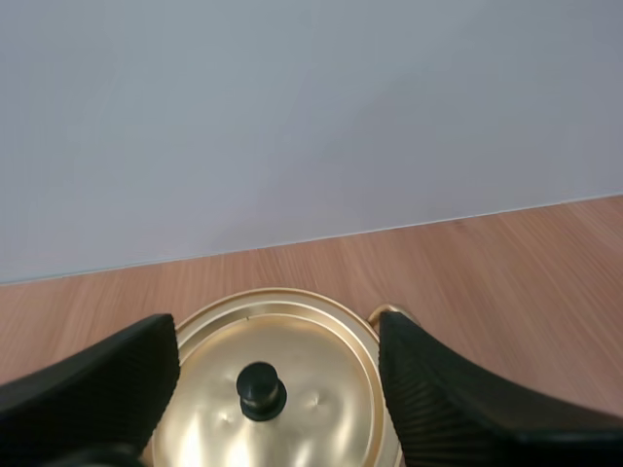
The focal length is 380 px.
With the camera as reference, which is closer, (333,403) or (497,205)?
(333,403)

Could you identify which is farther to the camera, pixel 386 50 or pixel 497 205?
pixel 497 205

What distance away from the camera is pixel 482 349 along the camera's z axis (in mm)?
315

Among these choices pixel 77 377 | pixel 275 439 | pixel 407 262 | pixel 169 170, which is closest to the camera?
pixel 77 377

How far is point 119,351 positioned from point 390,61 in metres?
0.28

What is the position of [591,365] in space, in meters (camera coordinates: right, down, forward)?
(0.217, 0.106, 0.298)

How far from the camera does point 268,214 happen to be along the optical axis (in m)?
0.39

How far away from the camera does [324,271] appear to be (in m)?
0.39

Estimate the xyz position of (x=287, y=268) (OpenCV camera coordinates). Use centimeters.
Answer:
(-3.2, 3.7, 39.4)

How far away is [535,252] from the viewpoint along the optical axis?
386 millimetres

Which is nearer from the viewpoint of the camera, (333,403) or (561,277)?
(333,403)

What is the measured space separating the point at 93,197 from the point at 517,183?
42.3cm

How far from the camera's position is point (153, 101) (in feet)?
0.95

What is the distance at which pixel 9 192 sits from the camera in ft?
1.08

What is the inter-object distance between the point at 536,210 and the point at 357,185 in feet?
0.72

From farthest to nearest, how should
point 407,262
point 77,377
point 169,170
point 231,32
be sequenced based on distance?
point 407,262 → point 169,170 → point 231,32 → point 77,377

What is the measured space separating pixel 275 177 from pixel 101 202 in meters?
0.16

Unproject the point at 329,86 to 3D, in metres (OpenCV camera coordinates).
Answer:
(0.009, -0.117, 0.301)

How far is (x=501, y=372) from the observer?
30.0 cm

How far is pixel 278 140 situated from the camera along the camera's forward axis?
32.9 centimetres

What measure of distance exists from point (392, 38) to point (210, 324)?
0.821ft

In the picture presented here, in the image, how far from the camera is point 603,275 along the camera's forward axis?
35.9 centimetres

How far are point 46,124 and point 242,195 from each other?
6.49 inches
